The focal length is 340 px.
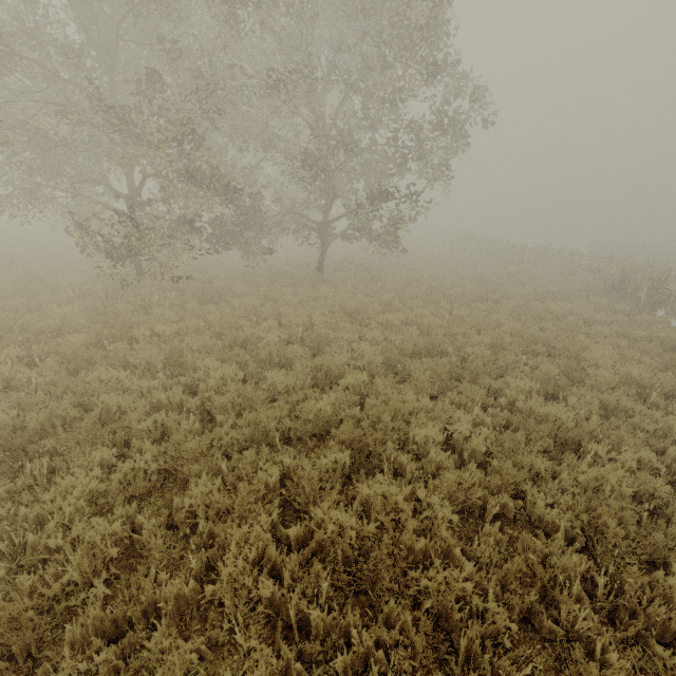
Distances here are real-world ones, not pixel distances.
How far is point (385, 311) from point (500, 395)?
496 cm

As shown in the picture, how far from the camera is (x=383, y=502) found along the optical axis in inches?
154

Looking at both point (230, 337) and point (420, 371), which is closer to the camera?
point (420, 371)

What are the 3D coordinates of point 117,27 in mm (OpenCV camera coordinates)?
(-6205, -8735, 9523)

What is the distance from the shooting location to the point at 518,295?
50.1 feet

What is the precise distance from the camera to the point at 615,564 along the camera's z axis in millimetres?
3551

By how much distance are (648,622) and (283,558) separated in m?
3.41

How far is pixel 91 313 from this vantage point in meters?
9.42

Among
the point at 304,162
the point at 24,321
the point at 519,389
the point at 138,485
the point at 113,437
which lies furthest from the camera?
the point at 304,162

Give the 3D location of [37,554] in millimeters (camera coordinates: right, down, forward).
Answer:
(-3001, 2157, 3375)

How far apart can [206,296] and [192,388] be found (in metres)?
5.34

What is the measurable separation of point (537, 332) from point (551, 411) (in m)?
5.39

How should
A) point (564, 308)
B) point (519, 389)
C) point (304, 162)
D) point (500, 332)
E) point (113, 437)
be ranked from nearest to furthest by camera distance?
point (113, 437) < point (519, 389) < point (500, 332) < point (304, 162) < point (564, 308)

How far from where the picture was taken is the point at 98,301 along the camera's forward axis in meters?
9.72

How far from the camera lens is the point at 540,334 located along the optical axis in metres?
9.49

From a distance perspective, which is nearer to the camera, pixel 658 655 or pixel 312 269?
pixel 658 655

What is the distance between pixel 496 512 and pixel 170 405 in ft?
17.1

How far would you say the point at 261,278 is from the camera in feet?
48.5

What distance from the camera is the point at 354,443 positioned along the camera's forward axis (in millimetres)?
4828

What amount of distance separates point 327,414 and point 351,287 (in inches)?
403

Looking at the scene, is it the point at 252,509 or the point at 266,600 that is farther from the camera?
the point at 252,509

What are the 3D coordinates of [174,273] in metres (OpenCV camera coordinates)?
(-7.22, -2.87, 14.95)

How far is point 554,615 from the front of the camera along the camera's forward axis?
3.04 meters
